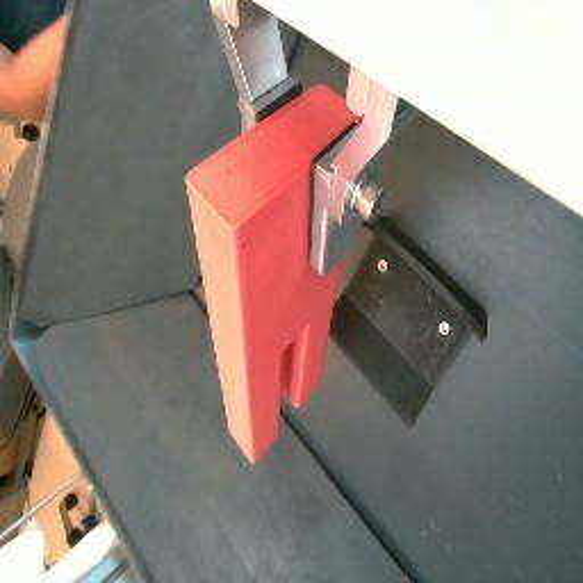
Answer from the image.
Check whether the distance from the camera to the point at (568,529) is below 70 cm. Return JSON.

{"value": true}

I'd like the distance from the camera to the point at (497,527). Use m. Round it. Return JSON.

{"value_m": 0.35}

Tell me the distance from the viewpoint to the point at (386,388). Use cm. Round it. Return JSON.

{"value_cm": 36}

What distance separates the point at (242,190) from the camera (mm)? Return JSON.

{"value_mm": 108}

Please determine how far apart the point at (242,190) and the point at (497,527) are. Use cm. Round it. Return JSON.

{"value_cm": 39}

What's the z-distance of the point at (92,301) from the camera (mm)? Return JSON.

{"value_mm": 490}

